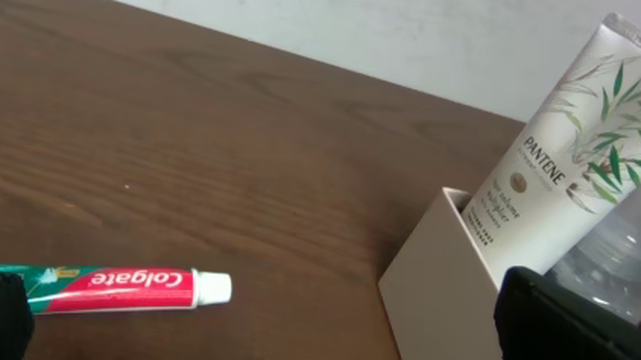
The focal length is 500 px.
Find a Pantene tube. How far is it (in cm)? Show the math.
Location: (634, 97)
Endpoints: (531, 120), (628, 193)
Apparent size = √((628 − 531)² + (193 − 120)²) = 121 px
Real size ≈ 5.4 cm
Depth = focal length × real size ÷ apparent size = 500 × 5.4 ÷ 121 = 22.3 cm
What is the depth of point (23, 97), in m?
0.391
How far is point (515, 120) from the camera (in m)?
0.675
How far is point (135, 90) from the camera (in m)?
0.448
